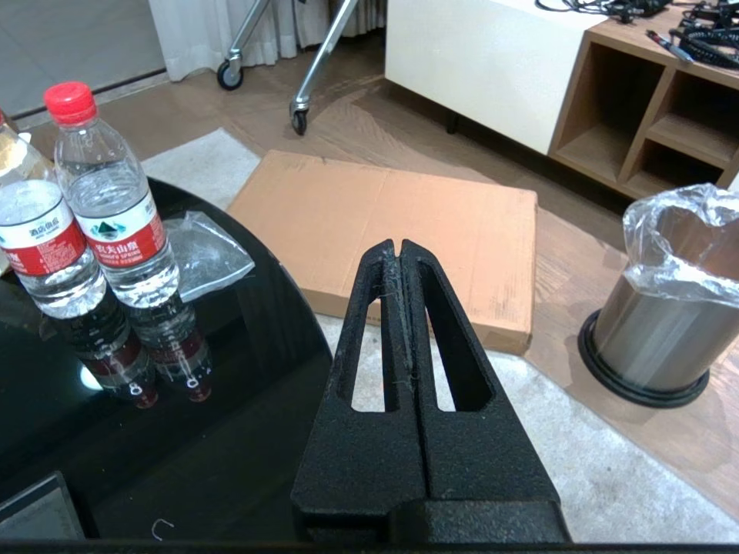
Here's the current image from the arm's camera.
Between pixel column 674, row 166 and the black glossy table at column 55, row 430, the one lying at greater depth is pixel column 674, row 166.
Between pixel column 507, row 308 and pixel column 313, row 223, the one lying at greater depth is pixel column 313, row 223.
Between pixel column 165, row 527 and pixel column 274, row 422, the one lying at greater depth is pixel column 274, row 422.
